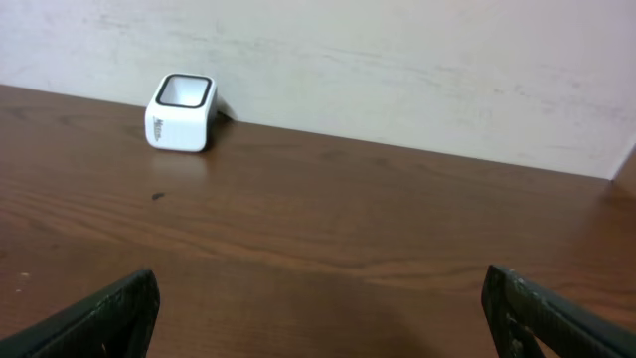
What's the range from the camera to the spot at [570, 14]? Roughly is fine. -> 19 inches.
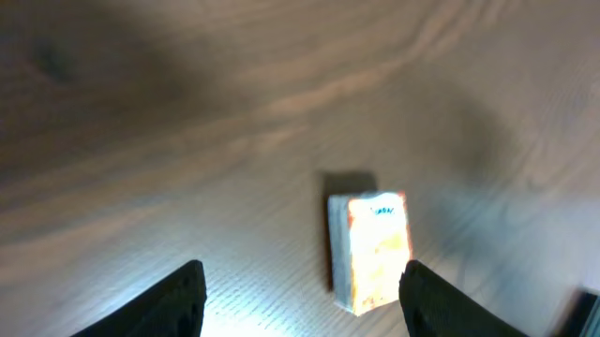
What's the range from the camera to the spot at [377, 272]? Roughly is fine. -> 8 inches.
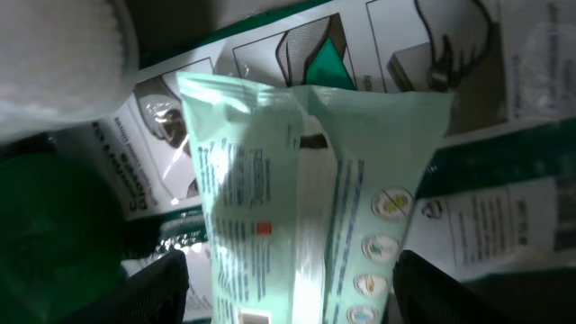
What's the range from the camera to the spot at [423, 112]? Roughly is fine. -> 4 inches.
